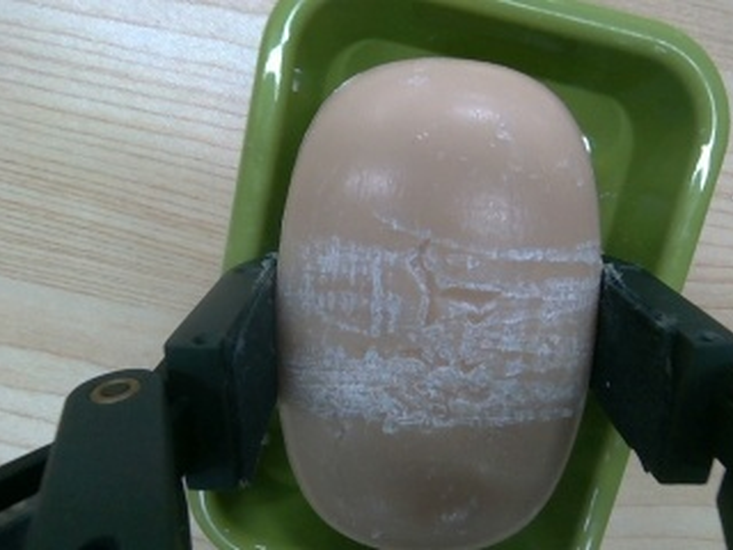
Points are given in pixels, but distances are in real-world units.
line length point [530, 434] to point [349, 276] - 0.039 m.
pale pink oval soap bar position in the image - [438, 285]
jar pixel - Not in the image.
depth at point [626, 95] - 0.110 m.
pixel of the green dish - [708, 104]
